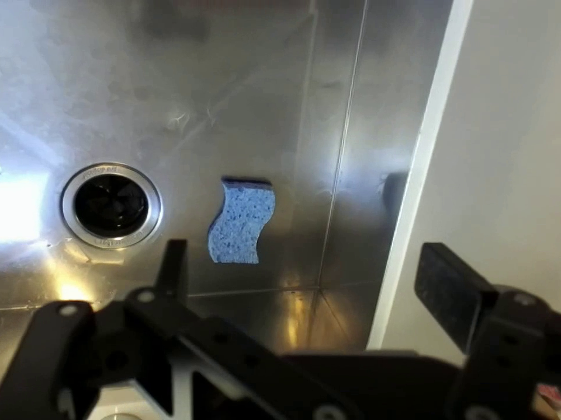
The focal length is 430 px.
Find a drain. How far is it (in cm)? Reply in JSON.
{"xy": [111, 203], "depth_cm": 52.0}
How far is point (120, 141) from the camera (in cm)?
48.3
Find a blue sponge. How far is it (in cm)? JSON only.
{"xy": [242, 224], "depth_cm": 53.7}
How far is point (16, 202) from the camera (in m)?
0.497
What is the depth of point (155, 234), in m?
0.545
